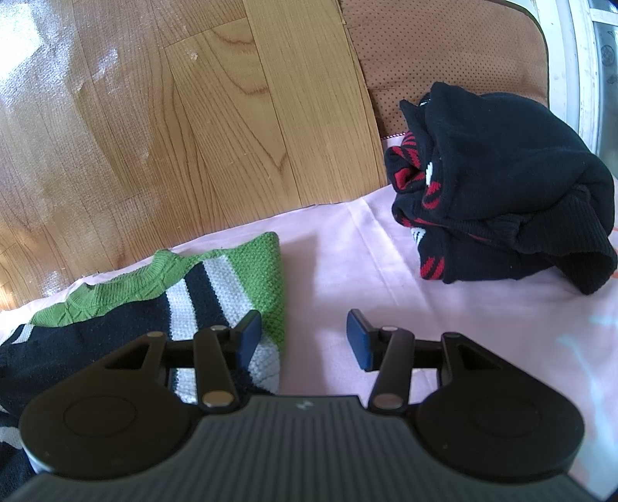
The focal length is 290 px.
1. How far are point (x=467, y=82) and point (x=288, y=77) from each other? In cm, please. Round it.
~19 cm
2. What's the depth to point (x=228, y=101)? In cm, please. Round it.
~23 cm
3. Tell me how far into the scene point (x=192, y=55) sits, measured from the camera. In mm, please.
~193 mm
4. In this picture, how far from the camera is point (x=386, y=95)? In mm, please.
~233 mm
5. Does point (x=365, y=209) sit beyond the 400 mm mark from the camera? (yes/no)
No
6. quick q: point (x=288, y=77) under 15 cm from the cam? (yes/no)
No
